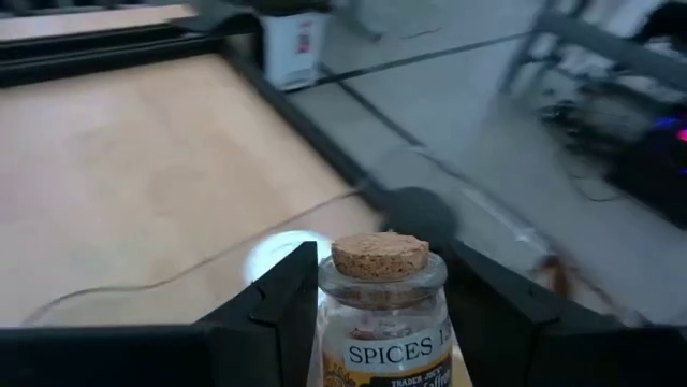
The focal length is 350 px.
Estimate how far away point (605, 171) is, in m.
1.975
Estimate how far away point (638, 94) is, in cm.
211.7
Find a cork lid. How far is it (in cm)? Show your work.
Location: (376, 256)
Opposite edges: (333, 256), (427, 256)
Size in the image = 427 - 333 = 94 px
Physical size ~ 2.7 cm
Distance from the camera = focal length * physical size / size in the image = 350 * 2.7 / 94 = 10.1 cm
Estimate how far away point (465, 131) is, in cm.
204.7
